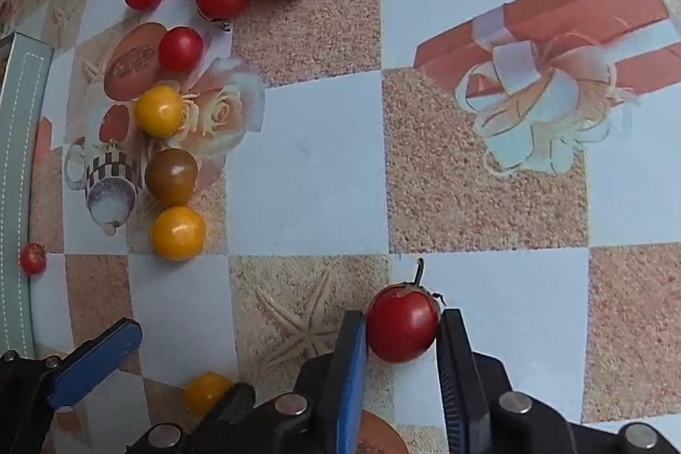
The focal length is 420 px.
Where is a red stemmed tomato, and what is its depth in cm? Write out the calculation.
Location: (401, 323)
Edge pixels: (383, 289), (430, 346)
Size in the image = sqrt((430 - 383)^2 + (346 - 289)^2) = 74 px
Actual size ≈ 2.1 cm
Distance from the camera = focal length * actual size / size in the image = 420 * 2.1 / 74 = 11.9 cm
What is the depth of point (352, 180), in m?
0.142
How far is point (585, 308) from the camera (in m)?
0.124
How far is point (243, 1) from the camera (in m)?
0.145
